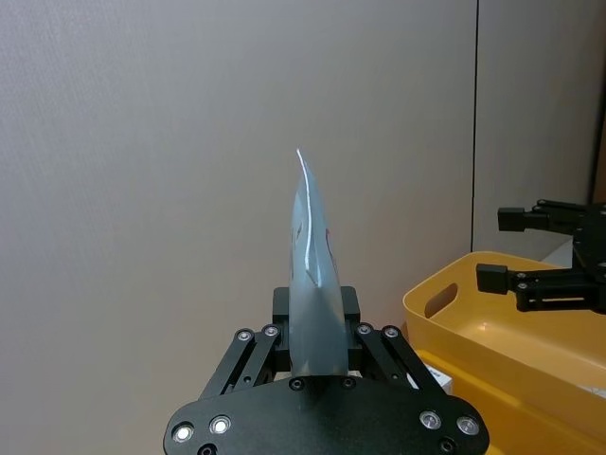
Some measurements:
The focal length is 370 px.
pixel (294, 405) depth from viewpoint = 11.4 centimetres
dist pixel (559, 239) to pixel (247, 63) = 76.1 centimetres
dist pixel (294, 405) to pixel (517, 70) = 59.7 centimetres
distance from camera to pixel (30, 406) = 25.6 centimetres
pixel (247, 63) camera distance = 29.7 centimetres
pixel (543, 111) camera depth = 60.9 centimetres
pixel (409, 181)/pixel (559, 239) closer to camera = Pixel (409, 181)
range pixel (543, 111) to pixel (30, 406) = 75.4 centimetres
